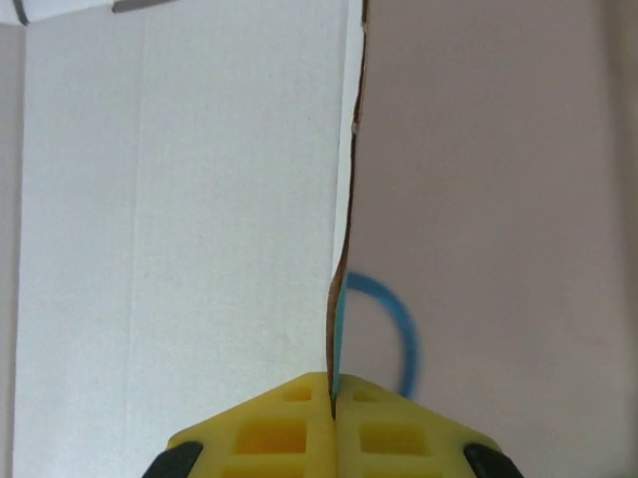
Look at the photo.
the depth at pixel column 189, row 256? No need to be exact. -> 179 millimeters.
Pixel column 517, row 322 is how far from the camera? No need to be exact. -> 282 millimeters.
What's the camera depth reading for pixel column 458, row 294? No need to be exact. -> 263 millimeters.
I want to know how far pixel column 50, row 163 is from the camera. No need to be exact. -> 169 millimeters.
